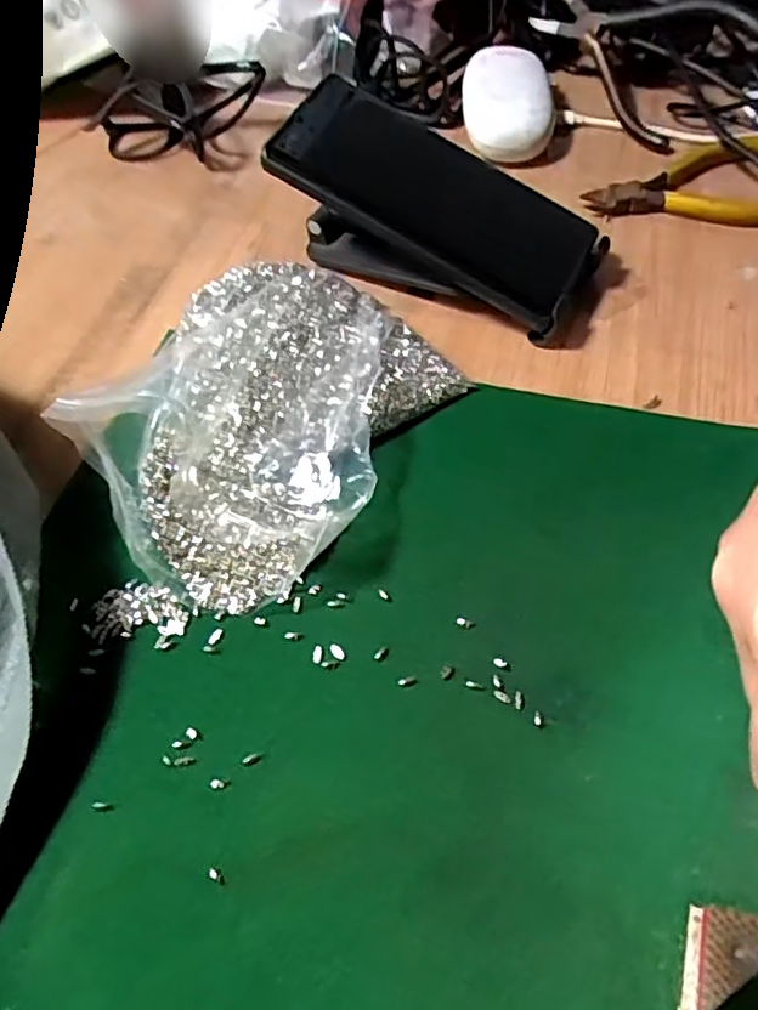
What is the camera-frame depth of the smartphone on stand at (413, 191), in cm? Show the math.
Edge pixels: (294, 108), (578, 292)
True size parallel to the image plane ≈ 17.2 cm
Apparent size = √((578 - 294)² + (292 - 108)²) = 338 px
Focal length ≈ 740 px
Depth = focal length · true size / apparent size = 740 · 17.2 / 338 = 37.7 cm
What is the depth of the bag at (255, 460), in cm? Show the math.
Edge pixels: (372, 297), (135, 566)
True size parallel to the image plane ≈ 16.4 cm
Apparent size = √((372 - 135)² + (566 - 297)²) = 359 px
Depth = focal length · true size / apparent size = 740 · 16.4 / 359 = 33.8 cm
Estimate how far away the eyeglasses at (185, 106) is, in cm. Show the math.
Edge pixels: (88, 121), (245, 114)
True size parallel to the image plane ≈ 10.4 cm
Apparent size = √((245 - 88)² + (121 - 114)²) = 157 px
Depth = focal length · true size / apparent size = 740 · 10.4 / 157 = 49.0 cm
